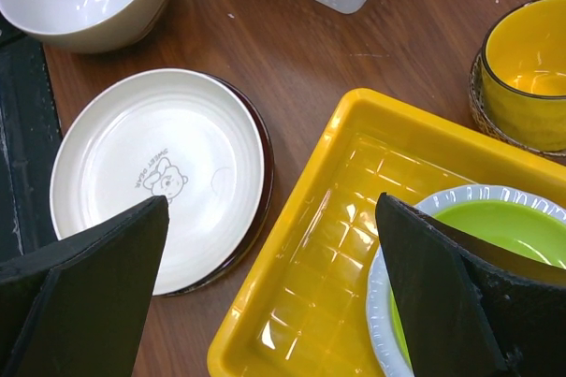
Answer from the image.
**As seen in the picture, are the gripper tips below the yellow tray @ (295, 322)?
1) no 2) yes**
1

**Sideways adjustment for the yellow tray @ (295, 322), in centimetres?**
1.9 cm right

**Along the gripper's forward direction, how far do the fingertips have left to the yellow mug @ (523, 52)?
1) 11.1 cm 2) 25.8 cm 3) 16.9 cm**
3

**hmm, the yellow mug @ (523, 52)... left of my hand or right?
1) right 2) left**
1

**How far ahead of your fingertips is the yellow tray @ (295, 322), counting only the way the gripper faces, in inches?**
0.4 in

